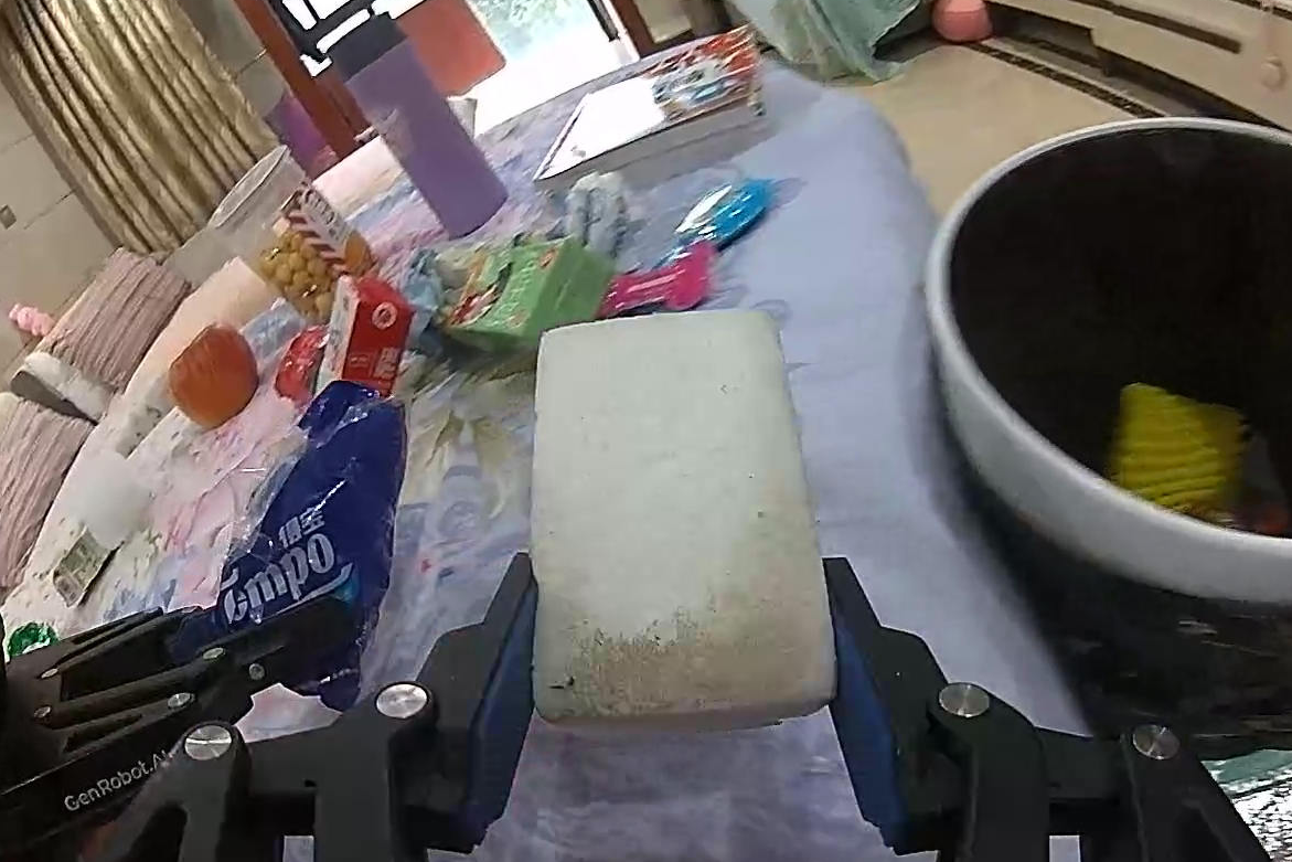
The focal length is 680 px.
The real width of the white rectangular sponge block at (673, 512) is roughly 4 cm.
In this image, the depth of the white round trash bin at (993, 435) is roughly 14 cm.
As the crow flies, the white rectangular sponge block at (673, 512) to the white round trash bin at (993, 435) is 8 cm.
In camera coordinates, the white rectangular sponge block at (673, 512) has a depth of 10 cm.
